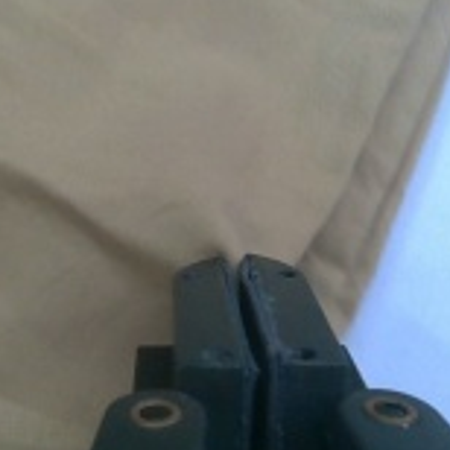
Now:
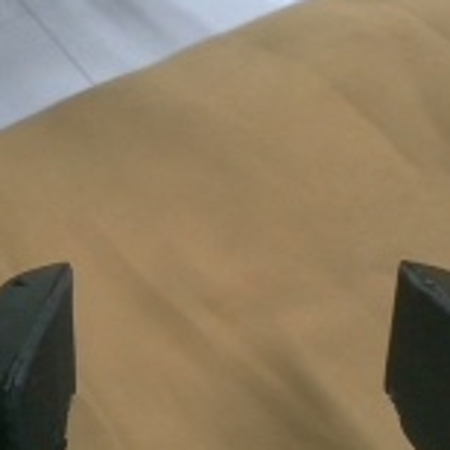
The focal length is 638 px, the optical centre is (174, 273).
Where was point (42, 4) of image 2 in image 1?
out of view
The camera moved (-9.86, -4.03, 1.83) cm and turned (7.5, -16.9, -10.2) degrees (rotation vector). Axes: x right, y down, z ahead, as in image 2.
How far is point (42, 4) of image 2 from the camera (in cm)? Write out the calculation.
Match in image 1: out of view, so can't triangulate
Depth ≈ 25.2 cm
